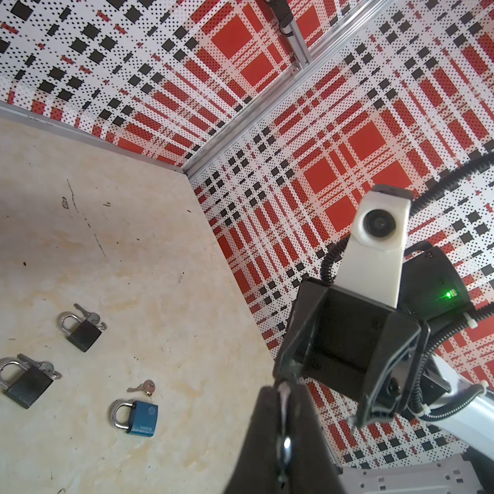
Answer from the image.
Q: If the blue padlock gets towed away from the middle of the image, which side goes first, left or right? Format: JSON
A: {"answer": "left"}
Q: Hit the small key seen at (147, 386) from its left side, as seen in the image: would it move toward the picture's middle? Format: JSON
A: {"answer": "yes"}
